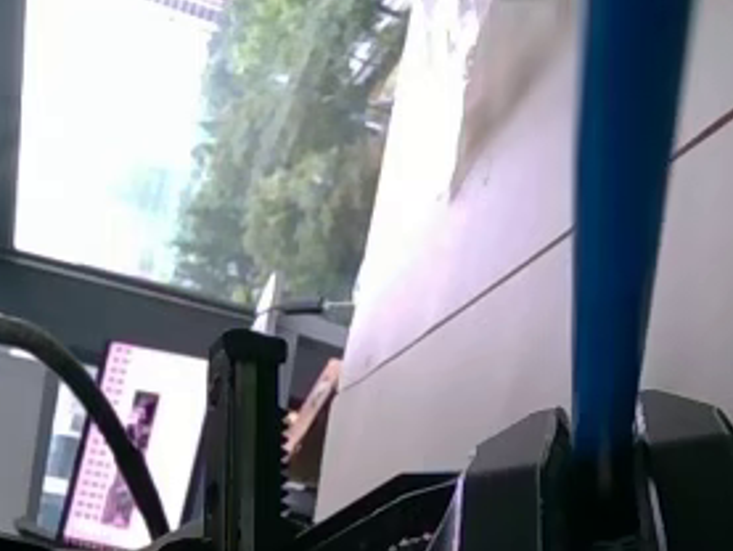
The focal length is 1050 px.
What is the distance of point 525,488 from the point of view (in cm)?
8.1

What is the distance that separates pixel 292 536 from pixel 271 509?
0.01m

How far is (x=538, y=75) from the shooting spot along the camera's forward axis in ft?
1.66

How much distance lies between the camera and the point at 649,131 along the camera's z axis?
66mm

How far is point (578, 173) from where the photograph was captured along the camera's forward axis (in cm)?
6.9

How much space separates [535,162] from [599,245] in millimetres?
406

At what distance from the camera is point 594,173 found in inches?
2.69

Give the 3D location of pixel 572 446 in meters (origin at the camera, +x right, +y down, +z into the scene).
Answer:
(0.017, 0.014, 0.086)

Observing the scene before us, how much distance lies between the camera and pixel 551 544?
2.94 inches

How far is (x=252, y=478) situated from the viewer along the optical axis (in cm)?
18.5

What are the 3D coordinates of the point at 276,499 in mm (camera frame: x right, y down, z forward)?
(-16, 40, 186)

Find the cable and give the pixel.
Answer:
[633,75]

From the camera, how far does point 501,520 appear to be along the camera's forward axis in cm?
7.9
